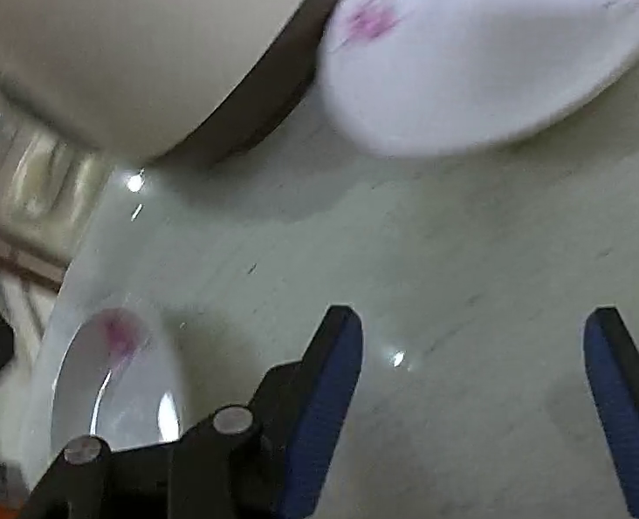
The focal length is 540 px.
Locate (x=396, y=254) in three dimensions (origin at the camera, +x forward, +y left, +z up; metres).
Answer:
(0.190, -0.027, 0.002)

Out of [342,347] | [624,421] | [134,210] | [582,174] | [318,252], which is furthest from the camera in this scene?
[134,210]

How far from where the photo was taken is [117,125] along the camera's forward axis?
0.25m

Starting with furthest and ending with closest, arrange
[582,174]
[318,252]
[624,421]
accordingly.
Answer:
1. [318,252]
2. [582,174]
3. [624,421]

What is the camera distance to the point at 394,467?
6.46 inches

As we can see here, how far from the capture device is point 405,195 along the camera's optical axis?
0.20m

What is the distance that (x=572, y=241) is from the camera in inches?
5.83

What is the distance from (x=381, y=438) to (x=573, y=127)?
12.2 centimetres

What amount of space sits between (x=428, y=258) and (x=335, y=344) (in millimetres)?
84

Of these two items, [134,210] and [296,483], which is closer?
[296,483]

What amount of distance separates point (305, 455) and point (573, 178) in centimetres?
12.1

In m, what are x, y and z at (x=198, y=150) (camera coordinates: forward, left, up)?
(0.262, 0.062, 0.052)

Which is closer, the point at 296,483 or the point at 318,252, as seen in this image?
the point at 296,483

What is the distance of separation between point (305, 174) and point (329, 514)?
0.14 meters

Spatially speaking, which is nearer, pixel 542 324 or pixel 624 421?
pixel 624 421

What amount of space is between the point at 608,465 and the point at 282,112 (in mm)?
211

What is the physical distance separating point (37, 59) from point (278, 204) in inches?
5.30

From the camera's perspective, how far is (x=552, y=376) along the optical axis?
140mm

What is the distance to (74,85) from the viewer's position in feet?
0.74

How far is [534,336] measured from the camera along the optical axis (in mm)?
147

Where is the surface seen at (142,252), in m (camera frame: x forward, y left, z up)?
(0.308, 0.106, 0.002)

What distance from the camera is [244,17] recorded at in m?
0.22

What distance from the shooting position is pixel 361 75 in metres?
0.21
